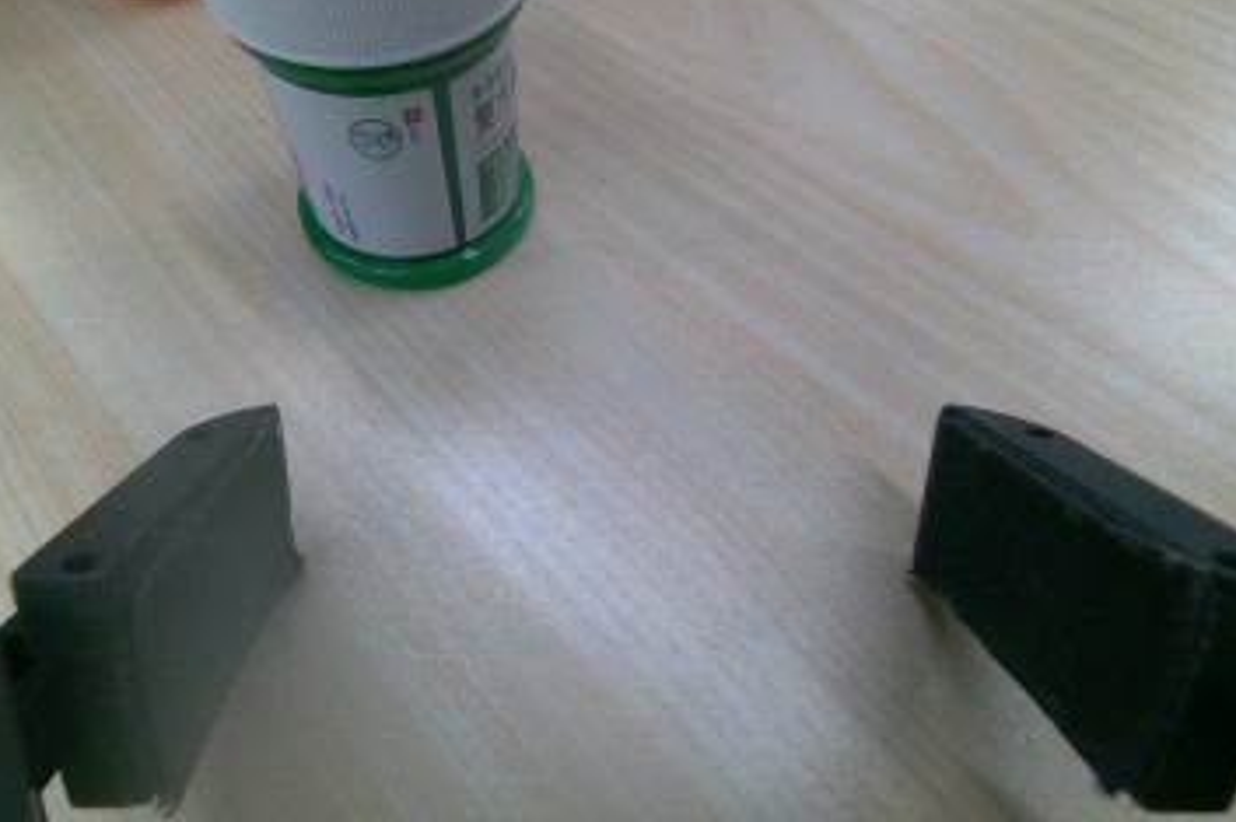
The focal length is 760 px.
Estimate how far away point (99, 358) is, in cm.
11.7
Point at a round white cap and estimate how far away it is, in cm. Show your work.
Position in the image: (320, 26)
Edges: (225, 26), (491, 26)
Apparent size = 491 − 225 = 266 px
Actual size ≈ 3.1 cm
Distance = focal length × actual size ÷ apparent size = 760 × 3.1 ÷ 266 = 8.9 cm
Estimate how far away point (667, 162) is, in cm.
13.7
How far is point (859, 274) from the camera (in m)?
0.125
